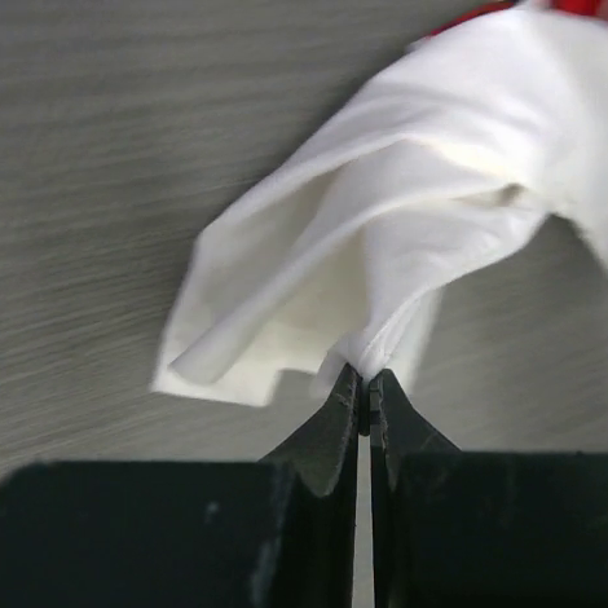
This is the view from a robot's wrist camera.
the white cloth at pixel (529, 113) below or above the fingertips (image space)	above
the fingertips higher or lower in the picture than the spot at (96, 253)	lower
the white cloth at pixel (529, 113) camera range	28.1 cm
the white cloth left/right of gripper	right
